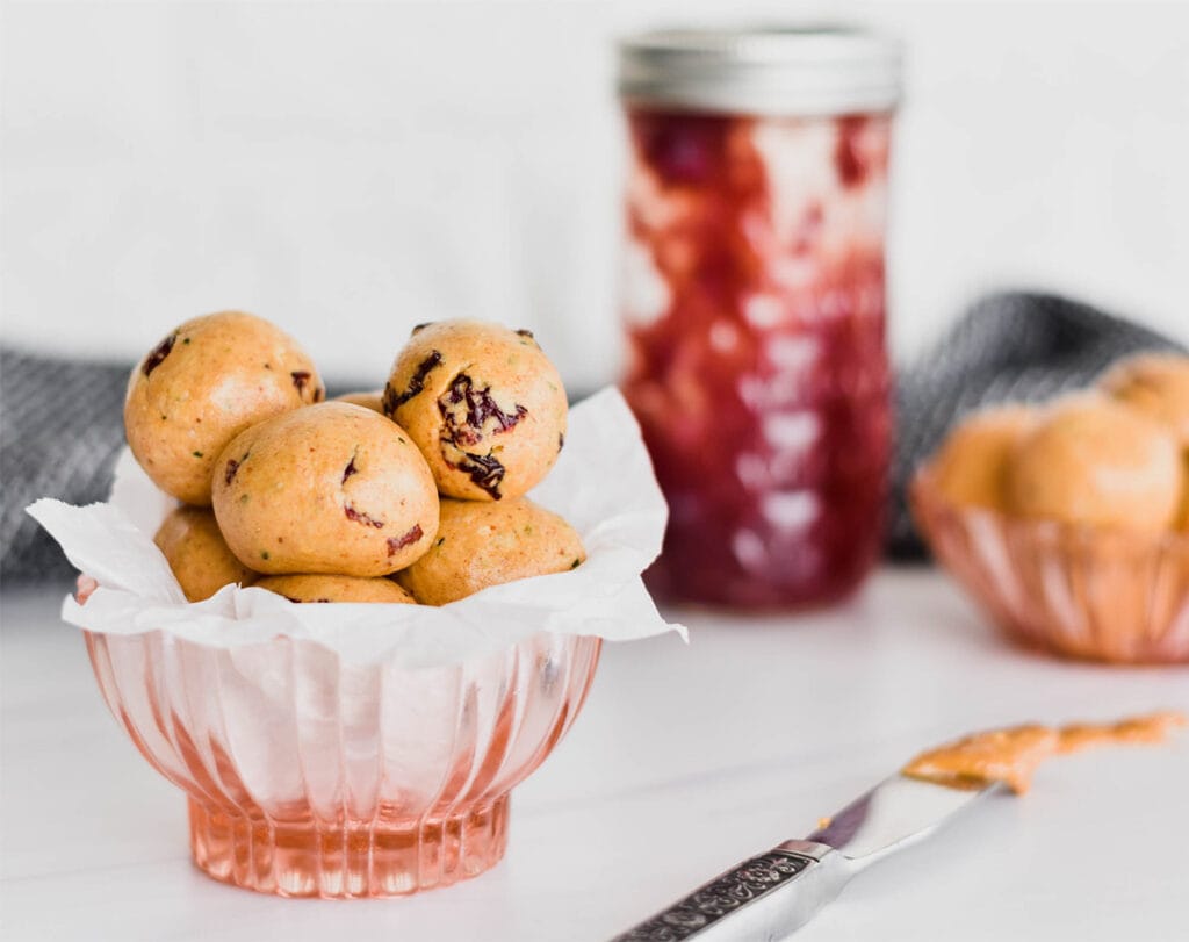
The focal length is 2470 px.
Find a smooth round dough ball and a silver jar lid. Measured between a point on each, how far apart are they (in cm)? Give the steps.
Smooth round dough ball: pixel (326, 493), depth: about 50.6 cm
Silver jar lid: pixel (762, 71), depth: about 73.4 cm
Offset in the image plane: about 16.2 cm
Depth offset = 73.4 - 50.6 = 22.8 cm
Distance = sqrt(offset in the image plane^2 + depth offset^2) = sqrt(16.2^2 + 22.8^2) = 28.0 cm
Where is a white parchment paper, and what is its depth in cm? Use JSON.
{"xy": [395, 631], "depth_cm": 50.2}
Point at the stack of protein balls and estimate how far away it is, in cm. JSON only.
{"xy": [352, 465], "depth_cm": 50.9}
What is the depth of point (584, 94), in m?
0.965
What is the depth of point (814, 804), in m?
0.618
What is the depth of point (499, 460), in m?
0.531
